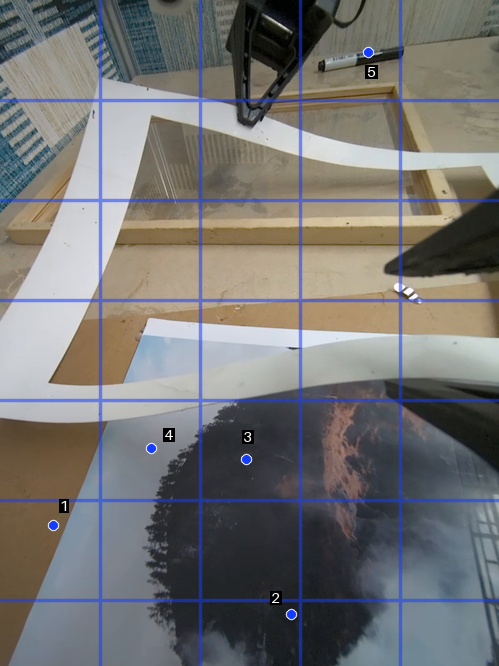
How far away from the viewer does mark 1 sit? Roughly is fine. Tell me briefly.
Estimated at 0.16 m.

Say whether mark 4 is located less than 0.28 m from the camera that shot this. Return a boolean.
true

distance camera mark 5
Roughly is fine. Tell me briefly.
Roughly 0.52 m.

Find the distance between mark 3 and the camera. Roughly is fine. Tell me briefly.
0.17 m.

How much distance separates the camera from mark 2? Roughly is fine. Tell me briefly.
Its depth is about 0.14 m.

